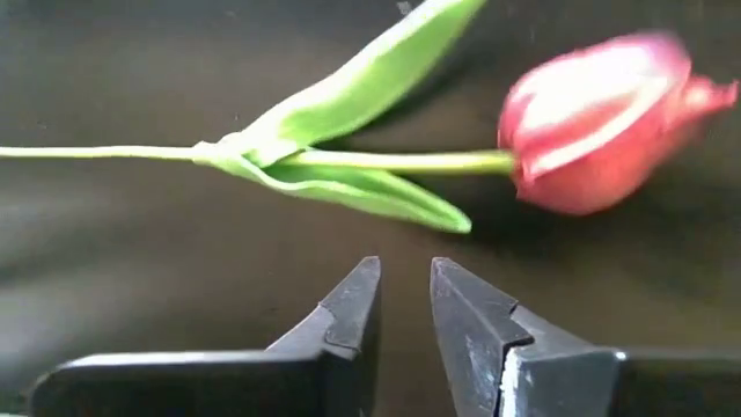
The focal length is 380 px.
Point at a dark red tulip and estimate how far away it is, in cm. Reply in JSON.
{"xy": [596, 122], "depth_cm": 8.1}
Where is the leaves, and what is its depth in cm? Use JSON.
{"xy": [347, 180], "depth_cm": 12.4}
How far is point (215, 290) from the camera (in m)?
0.178
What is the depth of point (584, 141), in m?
0.082
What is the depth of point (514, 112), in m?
0.095
